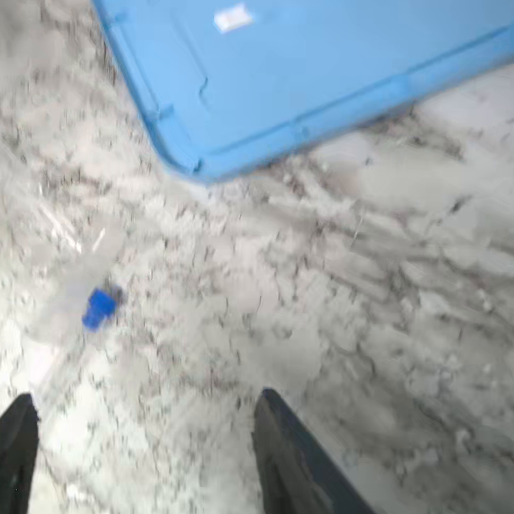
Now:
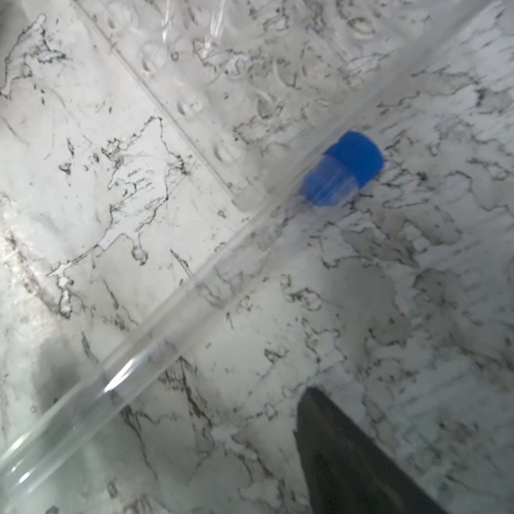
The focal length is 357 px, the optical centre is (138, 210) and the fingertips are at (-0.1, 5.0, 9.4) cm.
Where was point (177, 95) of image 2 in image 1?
[19, 294]
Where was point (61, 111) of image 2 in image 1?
out of view
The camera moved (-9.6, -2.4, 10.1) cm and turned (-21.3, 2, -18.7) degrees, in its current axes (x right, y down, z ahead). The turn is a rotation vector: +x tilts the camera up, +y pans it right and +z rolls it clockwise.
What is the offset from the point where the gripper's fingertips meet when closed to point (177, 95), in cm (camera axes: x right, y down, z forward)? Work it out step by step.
Same point in image 1: (19, 294)
Lens distortion: small
Without the rotation = (19, 294) rotated by (21.3, -2, 18.7) degrees = (5, 117)
Parallax in x = 5 - 177 = -172 px
Pixels from centre = 5 - 138 = -133 px
Depth = (focal length * move right - pixels from centre * move ahead) / parallax = (357 * (-9.6) - (-133) * 10.1) / (-172) = (-3427.2 - (-1343.3)) / (-172) = -2083.9 / (-172) = 12.1 cm
Right of the camera: about 1.3 cm
Down from the camera: about -3.7 cm
From the fingertips = (right, down, depth) - fingertips = (1.3, -3.7, 12.1) - (-0.1, 5.0, 9.4) = (1.4, -8.7, 2.7) cm
If I closed now, would that point be between the fingertips? no
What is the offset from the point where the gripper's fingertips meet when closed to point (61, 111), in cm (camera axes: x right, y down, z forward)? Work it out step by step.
Same point in image 1: out of view, so can't triangulate
Estimated depth: about 12.7 cm
Right of the camera: about -2.7 cm
Down from the camera: about -3.3 cm
From the fingertips = (right, down, depth) - fingertips = (-2.7, -3.3, 12.7) - (-0.1, 5.0, 9.4) = (-2.6, -8.3, 3.3) cm
If I closed now, would that point be between the fingertips? no
